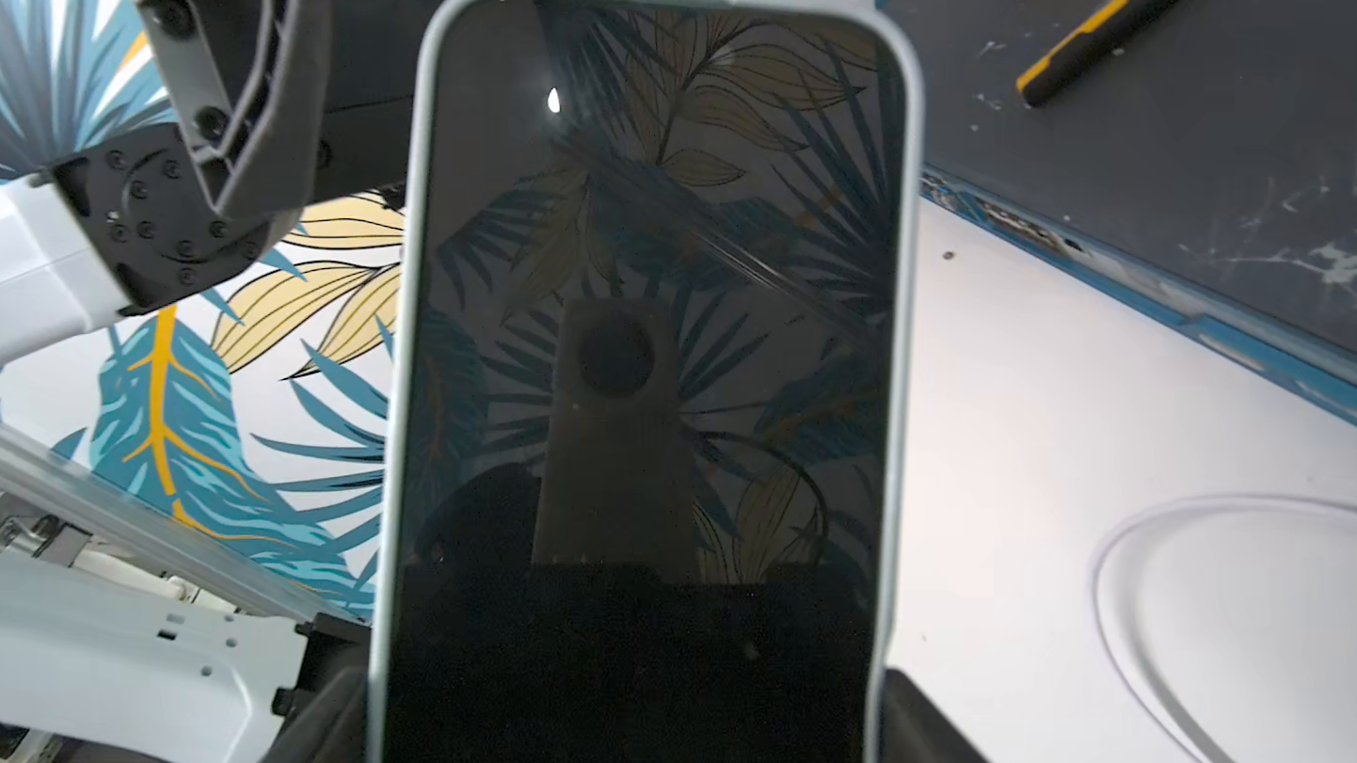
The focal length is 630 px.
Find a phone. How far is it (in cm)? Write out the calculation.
Position in the image: (635, 581)
Edge pixels: (389, 438), (899, 470)
Apparent size = √((899 − 389)² + (470 − 438)²) = 511 px
Actual size ≈ 7.4 cm
Depth = focal length × actual size / apparent size = 630 × 7.4 / 511 = 9.1 cm
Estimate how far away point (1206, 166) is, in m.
0.237
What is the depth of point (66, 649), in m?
0.290
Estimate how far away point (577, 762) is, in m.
0.089
